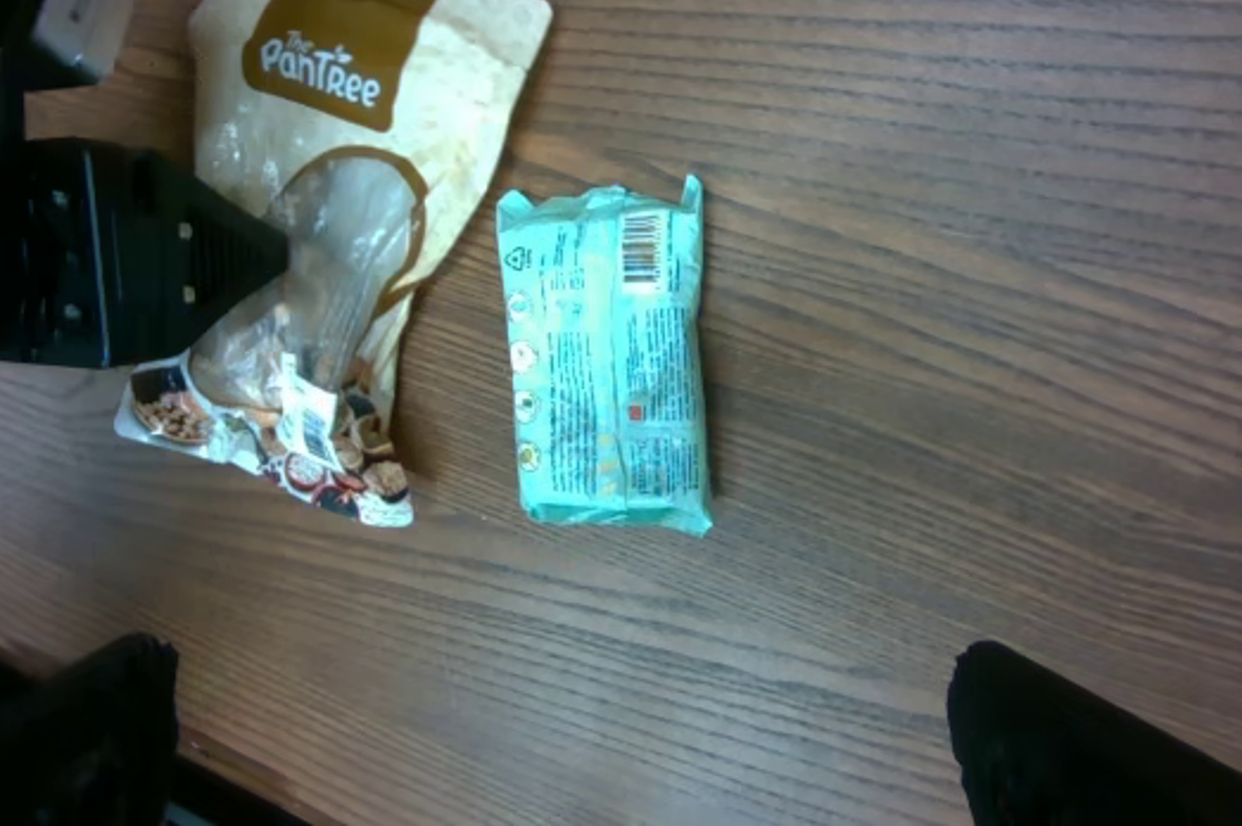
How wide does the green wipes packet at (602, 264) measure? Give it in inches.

2.8 inches or so.

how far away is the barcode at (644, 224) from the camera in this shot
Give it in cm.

Somewhere near 26.8 centimetres.

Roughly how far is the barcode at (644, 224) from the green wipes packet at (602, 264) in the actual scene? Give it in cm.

roughly 2.0 centimetres

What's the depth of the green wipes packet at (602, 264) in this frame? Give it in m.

I'd say 0.273 metres.

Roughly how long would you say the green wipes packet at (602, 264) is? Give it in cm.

It's about 12.5 centimetres long.

